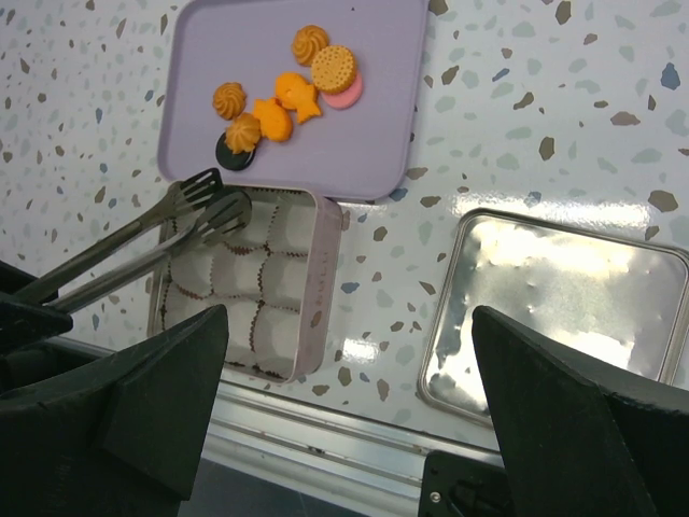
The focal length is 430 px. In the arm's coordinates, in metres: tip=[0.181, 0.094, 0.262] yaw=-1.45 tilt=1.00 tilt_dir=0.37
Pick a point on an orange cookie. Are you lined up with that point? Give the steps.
Orange cookie: pixel (334, 67)
Going straight down, the gripper lands at: (453, 304)
Offset right in the picture: about -0.106 m
Offset up in the picture: about 0.231 m
Picture right, in the arm's axes = (cos(yaw), sin(yaw)) = (cos(-1.45), sin(-1.45)) = (0.121, -0.993)
Picture up, in the arm's axes = (-sin(yaw), cos(yaw)) = (0.993, 0.121)
Move = offset right * picture right + offset up * picture up = -0.106 * (0.121, -0.993) + 0.231 * (0.993, 0.121) = (0.217, 0.133) m
New position = tip + move = (0.181, 0.094) + (0.217, 0.133) = (0.398, 0.227) m
Distance to move = sqrt(0.217^2 + 0.133^2) = 0.255 m
Lined up (within 0.02 m)? 0.255 >= 0.02, so no
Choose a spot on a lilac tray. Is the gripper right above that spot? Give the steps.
Lilac tray: pixel (346, 155)
Going straight down, the gripper lands at: (453, 304)
Offset right in the picture: about -0.103 m
Offset up in the picture: about 0.148 m
Picture right, in the arm's axes = (cos(yaw), sin(yaw)) = (cos(-1.45), sin(-1.45)) = (0.121, -0.993)
Picture up, in the arm's axes = (-sin(yaw), cos(yaw)) = (0.993, 0.121)
Move = offset right * picture right + offset up * picture up = -0.103 * (0.121, -0.993) + 0.148 * (0.993, 0.121) = (0.135, 0.120) m
New position = tip + move = (0.181, 0.094) + (0.135, 0.120) = (0.316, 0.214) m
Distance to move = sqrt(0.135^2 + 0.120^2) = 0.181 m
Lined up (within 0.02 m)? 0.181 >= 0.02, so no
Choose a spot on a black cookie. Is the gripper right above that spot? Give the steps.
Black cookie: pixel (238, 162)
Going straight down, the gripper lands at: (453, 304)
Offset right in the picture: about -0.223 m
Offset up in the picture: about 0.153 m
Picture right, in the arm's axes = (cos(yaw), sin(yaw)) = (cos(-1.45), sin(-1.45)) = (0.121, -0.993)
Picture up, in the arm's axes = (-sin(yaw), cos(yaw)) = (0.993, 0.121)
Move = offset right * picture right + offset up * picture up = -0.223 * (0.121, -0.993) + 0.153 * (0.993, 0.121) = (0.125, 0.240) m
New position = tip + move = (0.181, 0.094) + (0.125, 0.240) = (0.306, 0.334) m
Distance to move = sqrt(0.125^2 + 0.240^2) = 0.271 m
Lined up (within 0.02 m)? 0.271 >= 0.02, so no
